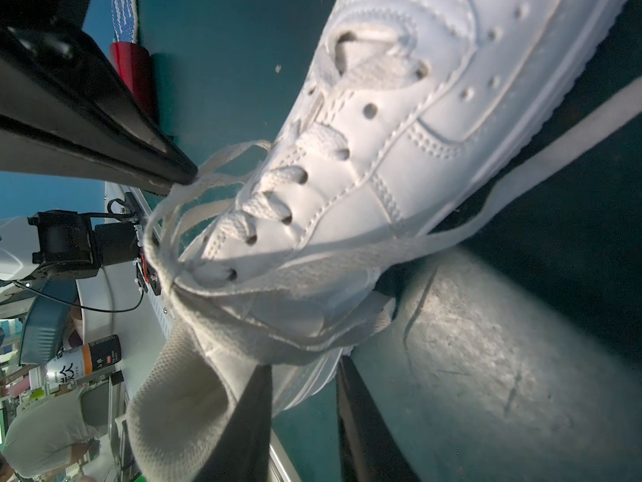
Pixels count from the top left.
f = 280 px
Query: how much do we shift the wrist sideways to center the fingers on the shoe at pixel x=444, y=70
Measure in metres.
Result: 0.036 to the right
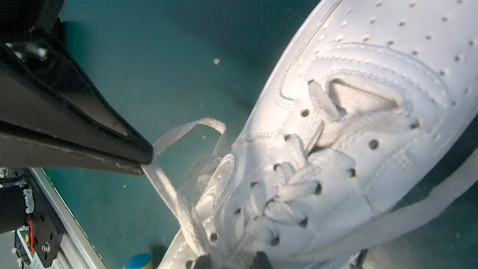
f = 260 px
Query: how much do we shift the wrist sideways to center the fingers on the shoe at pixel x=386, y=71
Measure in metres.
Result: 0.061 to the right
